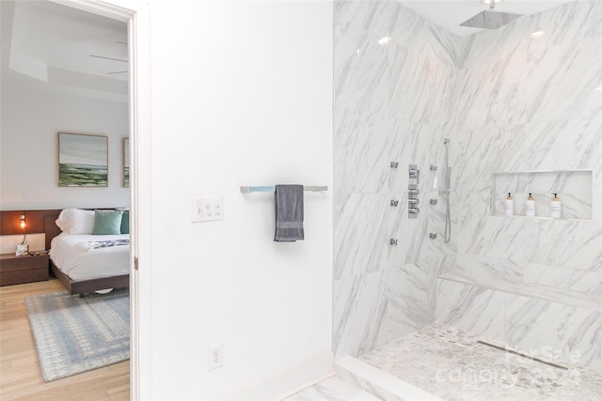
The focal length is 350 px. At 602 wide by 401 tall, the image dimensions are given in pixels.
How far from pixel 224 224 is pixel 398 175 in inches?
62.3

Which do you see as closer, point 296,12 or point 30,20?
point 296,12

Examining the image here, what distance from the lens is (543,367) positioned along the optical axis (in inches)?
96.0

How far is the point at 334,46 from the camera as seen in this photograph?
2379mm

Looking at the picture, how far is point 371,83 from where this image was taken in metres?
2.62

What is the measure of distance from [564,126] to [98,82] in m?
5.59

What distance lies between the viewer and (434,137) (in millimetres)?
3227

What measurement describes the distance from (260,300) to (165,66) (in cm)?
132

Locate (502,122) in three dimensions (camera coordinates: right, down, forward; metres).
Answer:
(1.82, -0.70, 3.19)

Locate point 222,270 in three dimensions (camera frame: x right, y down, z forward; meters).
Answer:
(-0.42, 0.37, 1.88)

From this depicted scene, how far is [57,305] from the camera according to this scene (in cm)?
383

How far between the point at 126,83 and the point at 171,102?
12.9ft

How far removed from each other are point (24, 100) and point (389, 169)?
5282mm

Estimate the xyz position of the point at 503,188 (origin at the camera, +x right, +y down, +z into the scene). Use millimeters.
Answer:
(1873, -113, 3279)

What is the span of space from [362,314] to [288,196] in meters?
1.14

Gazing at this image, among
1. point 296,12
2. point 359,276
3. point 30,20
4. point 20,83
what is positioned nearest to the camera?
point 296,12

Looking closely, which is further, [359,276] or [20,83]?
[20,83]

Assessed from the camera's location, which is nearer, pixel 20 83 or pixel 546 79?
pixel 546 79

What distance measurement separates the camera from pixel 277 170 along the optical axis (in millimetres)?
2100

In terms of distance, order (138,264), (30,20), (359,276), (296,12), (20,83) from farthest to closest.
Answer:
(20,83)
(30,20)
(359,276)
(296,12)
(138,264)

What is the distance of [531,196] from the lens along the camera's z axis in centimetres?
308

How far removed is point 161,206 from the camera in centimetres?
166

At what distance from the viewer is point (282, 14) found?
2.11 metres
